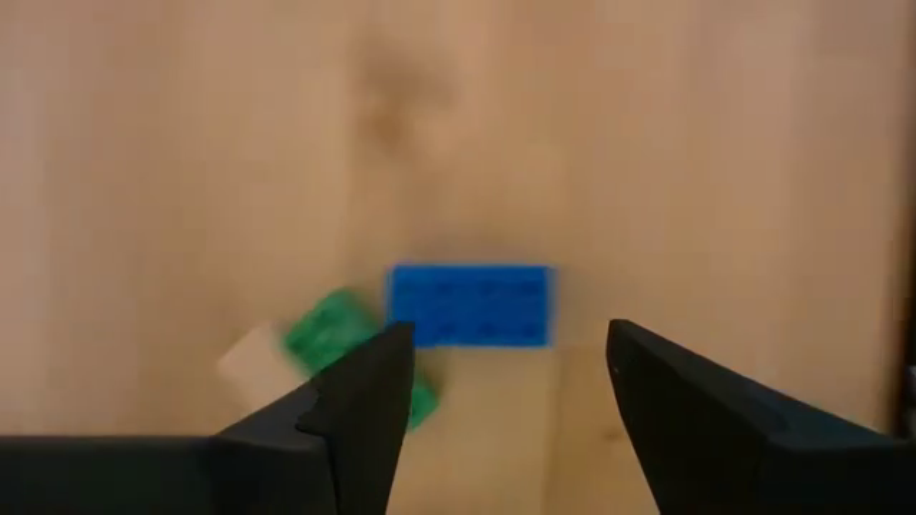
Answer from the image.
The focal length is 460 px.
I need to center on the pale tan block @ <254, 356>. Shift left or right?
Left!

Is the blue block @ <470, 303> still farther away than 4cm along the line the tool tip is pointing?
yes

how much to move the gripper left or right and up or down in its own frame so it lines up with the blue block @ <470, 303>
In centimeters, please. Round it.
Shift 1cm to the left and 3cm down.

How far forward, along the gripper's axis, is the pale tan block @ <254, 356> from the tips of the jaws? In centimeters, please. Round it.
Around 9cm to go.

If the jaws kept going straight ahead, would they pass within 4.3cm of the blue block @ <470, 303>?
yes

